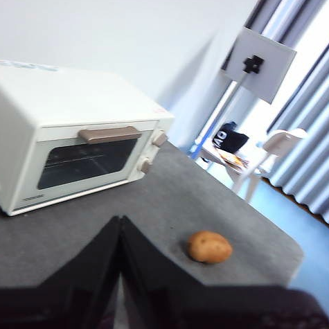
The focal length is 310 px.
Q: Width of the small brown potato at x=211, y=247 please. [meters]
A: Probably around 0.062 m.
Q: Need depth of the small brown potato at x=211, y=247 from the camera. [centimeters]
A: 62.0 cm from the camera.
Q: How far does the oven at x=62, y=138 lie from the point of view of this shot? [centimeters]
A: The depth is 47.3 cm.
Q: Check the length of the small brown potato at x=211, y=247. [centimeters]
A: Maybe 9.2 cm.
